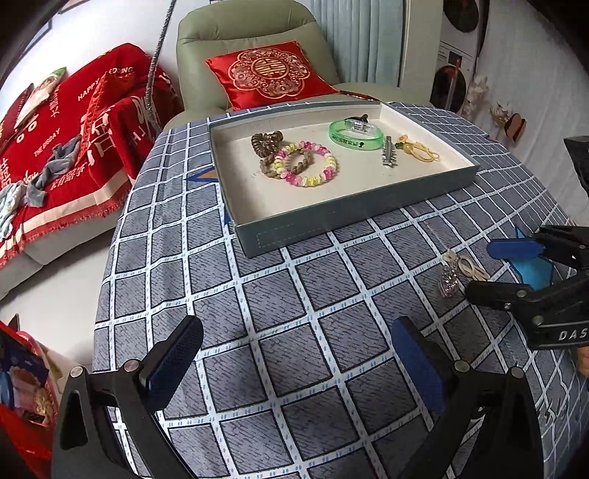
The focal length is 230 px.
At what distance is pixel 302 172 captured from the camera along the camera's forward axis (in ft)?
0.734

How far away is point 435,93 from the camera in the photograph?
1.110m

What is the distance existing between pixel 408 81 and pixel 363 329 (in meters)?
1.258

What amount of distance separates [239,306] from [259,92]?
785 mm

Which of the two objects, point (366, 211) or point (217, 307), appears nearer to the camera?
point (217, 307)

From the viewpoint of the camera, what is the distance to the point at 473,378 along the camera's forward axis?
53 millimetres

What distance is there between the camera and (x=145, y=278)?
0.160m

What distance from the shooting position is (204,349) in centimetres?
12.8

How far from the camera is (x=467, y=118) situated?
1.361m

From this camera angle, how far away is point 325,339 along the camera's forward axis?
0.130 meters

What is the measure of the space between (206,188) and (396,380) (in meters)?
0.241

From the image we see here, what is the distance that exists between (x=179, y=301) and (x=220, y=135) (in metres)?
0.231

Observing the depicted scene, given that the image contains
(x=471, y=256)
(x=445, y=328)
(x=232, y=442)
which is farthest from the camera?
(x=471, y=256)

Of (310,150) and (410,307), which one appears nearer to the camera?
(410,307)

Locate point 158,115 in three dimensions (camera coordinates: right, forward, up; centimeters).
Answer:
(-69.3, 82.7, 67.9)

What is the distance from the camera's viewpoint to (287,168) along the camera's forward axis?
0.227m

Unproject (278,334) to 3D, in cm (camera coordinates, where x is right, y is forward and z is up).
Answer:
(-1.2, 13.3, -5.1)

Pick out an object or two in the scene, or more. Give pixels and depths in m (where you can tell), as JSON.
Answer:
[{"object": "red cushion", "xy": [268, 74], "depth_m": 0.649}, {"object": "clip", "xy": [469, 267], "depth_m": 0.154}, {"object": "red blanket", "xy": [73, 129]}]
